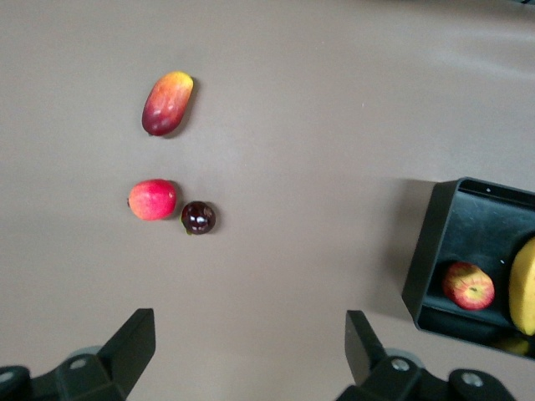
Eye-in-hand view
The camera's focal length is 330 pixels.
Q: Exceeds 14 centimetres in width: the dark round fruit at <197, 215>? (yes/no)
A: No
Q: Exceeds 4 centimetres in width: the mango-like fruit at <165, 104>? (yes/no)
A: Yes
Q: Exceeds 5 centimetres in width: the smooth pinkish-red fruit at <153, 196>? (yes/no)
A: Yes
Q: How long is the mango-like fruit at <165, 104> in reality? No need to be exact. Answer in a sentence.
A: The estimated length of the mango-like fruit at <165, 104> is 11 centimetres.
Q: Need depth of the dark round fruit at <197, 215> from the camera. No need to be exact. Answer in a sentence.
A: From the lens, the dark round fruit at <197, 215> is about 56 centimetres away.
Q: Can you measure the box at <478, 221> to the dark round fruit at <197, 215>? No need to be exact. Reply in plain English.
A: Straight-line distance, the box at <478, 221> to the dark round fruit at <197, 215>: 49 centimetres.
